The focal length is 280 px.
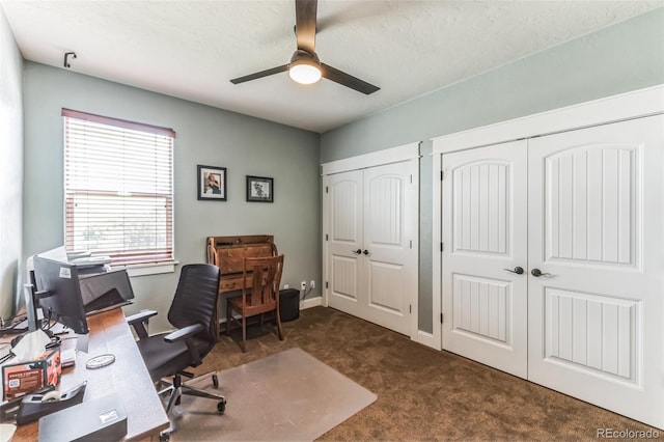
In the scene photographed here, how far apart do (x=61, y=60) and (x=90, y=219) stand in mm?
1346

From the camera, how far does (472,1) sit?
1.71 m

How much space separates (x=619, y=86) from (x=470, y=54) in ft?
3.28

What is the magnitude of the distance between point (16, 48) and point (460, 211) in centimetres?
379

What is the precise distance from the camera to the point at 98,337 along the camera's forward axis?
155 centimetres

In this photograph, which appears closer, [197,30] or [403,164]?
[197,30]

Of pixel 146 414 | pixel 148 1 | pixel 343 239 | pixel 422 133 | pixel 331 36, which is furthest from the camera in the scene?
pixel 343 239

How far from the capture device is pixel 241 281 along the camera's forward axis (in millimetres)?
3334

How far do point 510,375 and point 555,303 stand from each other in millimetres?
736

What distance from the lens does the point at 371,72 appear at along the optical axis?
8.31 feet

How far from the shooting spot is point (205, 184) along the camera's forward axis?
130 inches

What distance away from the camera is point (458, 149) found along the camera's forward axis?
2.73 m

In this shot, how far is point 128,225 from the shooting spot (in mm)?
2863

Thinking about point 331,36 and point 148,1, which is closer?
point 148,1

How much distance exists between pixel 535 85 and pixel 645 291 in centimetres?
164

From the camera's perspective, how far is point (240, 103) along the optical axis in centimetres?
323

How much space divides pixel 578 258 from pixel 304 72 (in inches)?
91.7

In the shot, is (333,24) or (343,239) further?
(343,239)

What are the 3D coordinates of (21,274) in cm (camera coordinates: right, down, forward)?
(-243, 42, 223)

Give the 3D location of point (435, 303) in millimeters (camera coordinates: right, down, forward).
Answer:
(1066, 852, 2941)

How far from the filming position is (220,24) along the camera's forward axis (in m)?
1.91

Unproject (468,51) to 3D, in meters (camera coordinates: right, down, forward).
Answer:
(1.07, -1.33, 2.23)

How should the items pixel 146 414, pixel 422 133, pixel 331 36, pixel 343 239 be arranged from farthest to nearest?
1. pixel 343 239
2. pixel 422 133
3. pixel 331 36
4. pixel 146 414
